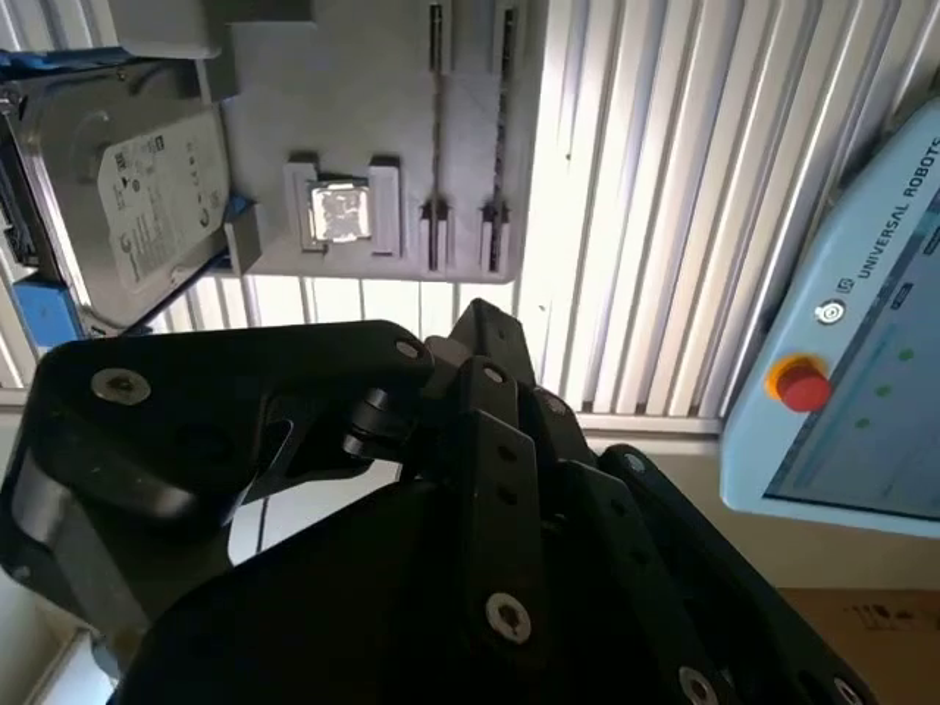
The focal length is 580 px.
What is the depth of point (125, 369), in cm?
7.6
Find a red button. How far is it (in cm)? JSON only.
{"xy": [802, 387], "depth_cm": 35.4}
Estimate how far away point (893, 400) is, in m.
0.385
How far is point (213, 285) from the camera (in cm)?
38.3
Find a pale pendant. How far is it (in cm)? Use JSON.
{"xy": [867, 369], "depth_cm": 37.3}
